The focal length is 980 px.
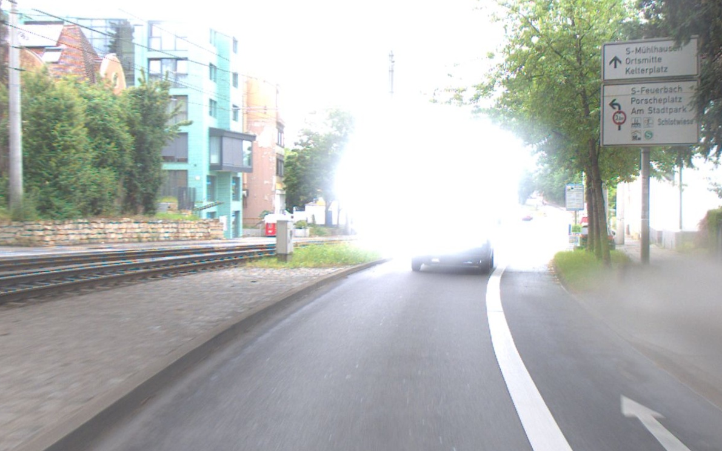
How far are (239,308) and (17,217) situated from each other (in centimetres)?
3614

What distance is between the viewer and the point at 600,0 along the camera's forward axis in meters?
25.1

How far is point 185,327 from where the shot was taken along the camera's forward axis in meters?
11.0

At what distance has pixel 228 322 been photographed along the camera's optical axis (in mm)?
11287

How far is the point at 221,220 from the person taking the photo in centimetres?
7092

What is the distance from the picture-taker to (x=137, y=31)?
78.8m

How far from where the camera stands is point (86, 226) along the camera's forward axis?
5057 centimetres

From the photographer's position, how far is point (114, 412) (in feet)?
21.8

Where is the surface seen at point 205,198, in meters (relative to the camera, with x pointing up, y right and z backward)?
(2.05, -12.59, -79.26)

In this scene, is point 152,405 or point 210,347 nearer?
point 152,405

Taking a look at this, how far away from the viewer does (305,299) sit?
1582cm

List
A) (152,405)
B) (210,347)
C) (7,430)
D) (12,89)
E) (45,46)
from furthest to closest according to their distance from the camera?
(45,46) > (12,89) > (210,347) > (152,405) > (7,430)

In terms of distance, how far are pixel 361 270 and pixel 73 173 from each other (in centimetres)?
2984

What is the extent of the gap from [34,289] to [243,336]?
6337 mm

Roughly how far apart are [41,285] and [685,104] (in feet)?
43.1

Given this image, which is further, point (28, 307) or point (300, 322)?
point (28, 307)

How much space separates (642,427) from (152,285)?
12.0 metres

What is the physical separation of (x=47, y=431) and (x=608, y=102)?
16.7 meters

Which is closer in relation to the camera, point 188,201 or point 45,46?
point 45,46

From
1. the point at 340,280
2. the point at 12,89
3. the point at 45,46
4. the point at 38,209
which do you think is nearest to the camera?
the point at 340,280

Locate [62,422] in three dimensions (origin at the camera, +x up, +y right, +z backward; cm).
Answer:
(-118, -187, -616)

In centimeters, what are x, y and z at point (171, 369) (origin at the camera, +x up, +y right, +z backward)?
(-116, -161, -835)

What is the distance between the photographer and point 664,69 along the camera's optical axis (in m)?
20.0
